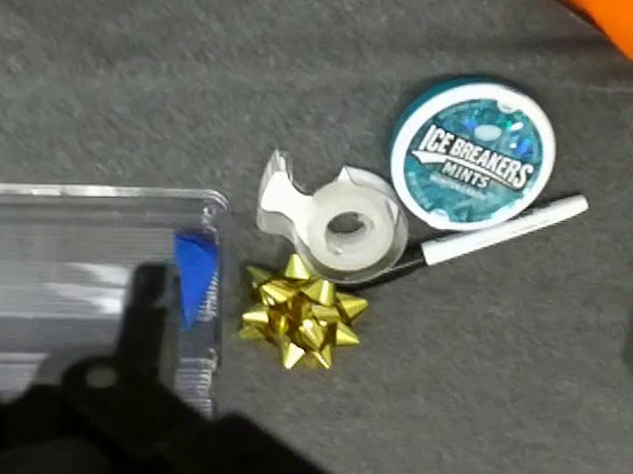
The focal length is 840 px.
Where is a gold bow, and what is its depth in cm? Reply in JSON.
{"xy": [303, 314], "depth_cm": 46.1}
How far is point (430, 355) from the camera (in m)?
0.49
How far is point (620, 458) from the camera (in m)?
0.53
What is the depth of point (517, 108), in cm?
39.7
